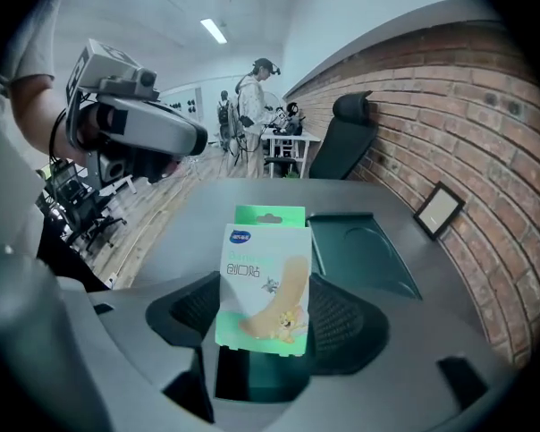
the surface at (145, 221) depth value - 1298mm
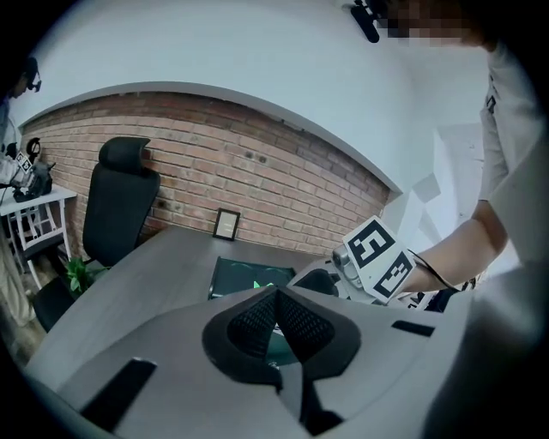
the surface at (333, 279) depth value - 186mm
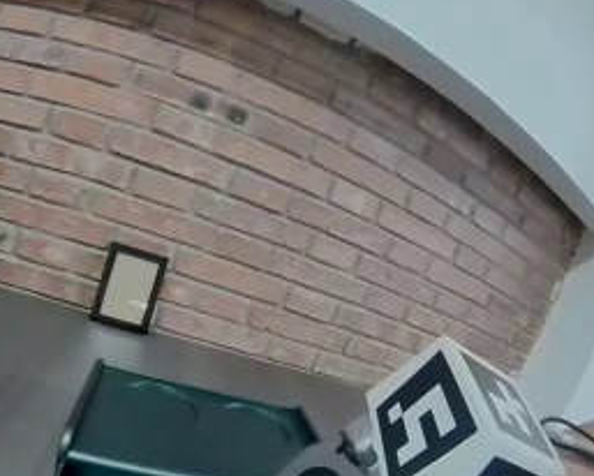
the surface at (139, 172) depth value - 626mm
